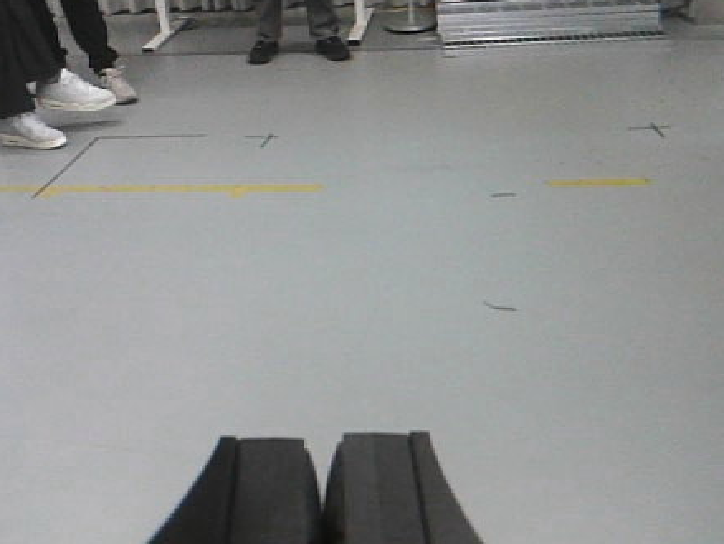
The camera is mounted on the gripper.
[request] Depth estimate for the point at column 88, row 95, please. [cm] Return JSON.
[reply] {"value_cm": 302.4}
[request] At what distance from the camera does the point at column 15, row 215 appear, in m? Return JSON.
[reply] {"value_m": 2.404}
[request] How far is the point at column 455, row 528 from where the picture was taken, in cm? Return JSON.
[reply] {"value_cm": 11.3}
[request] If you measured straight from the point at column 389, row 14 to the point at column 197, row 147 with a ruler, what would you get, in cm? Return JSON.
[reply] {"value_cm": 196.0}
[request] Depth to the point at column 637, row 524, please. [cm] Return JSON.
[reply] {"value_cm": 126.1}
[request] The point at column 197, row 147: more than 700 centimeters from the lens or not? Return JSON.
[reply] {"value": false}
